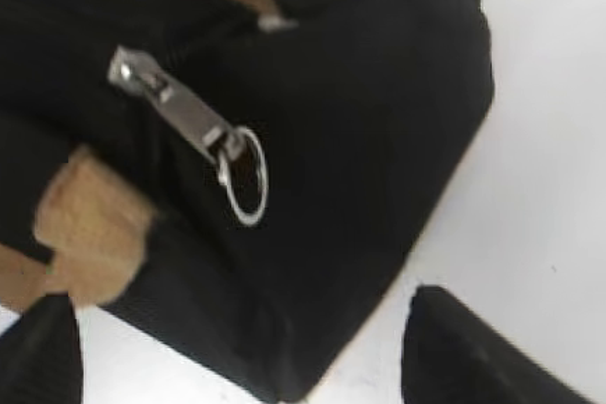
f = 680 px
how much do we shift the wrist sideways to center the fingers on the bag at (74, 73) For the fingers to line up with the bag at (74, 73), the hand should shift 3.4cm left.
For the tool to point directly at the bag at (74, 73), does it move up or down in the camera picture? Aiming the end effector at the bag at (74, 73) requires, in the camera image, a move up.
How far to go forward till I'm level with the bag at (74, 73)? Projected onto the approach axis, the distance from the fingertips to the bag at (74, 73) comes to 4.0cm.
How much do the fingers need to go left or right to get in line with the small silver zipper at (188, 121)? Relative to the jaws, the side-to-side position of the small silver zipper at (188, 121) is 1.0cm left.
Along the approach axis only, how far from the fingertips to the small silver zipper at (188, 121)? The remaining forward travel before the fingers are even with the small silver zipper at (188, 121) is 3.3cm.
